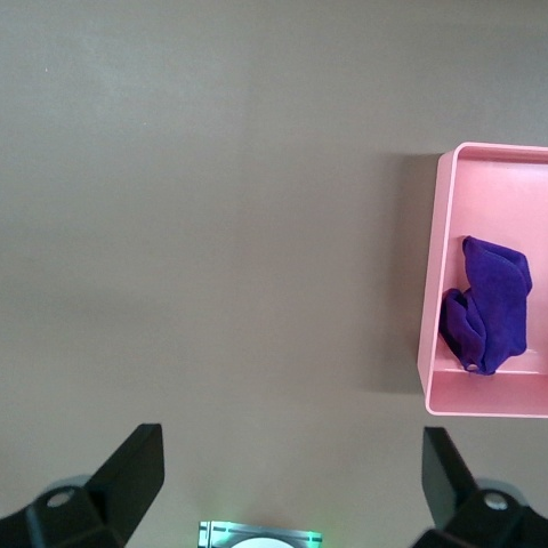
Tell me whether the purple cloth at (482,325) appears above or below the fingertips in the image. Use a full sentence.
The purple cloth at (482,325) appears above the fingertips in the image.
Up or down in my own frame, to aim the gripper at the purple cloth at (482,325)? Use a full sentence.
In the gripper's own frame, the vertical direction toward the purple cloth at (482,325) is down.
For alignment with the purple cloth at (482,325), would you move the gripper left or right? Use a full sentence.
Measured against the claw, the purple cloth at (482,325) lies right.
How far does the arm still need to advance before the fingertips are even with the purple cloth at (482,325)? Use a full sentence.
Along the tool axis, the purple cloth at (482,325) sits beyond the tool tip by 15.2 inches.
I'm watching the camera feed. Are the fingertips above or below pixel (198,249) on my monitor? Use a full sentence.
In the frame, the fingertips are below pixel (198,249).
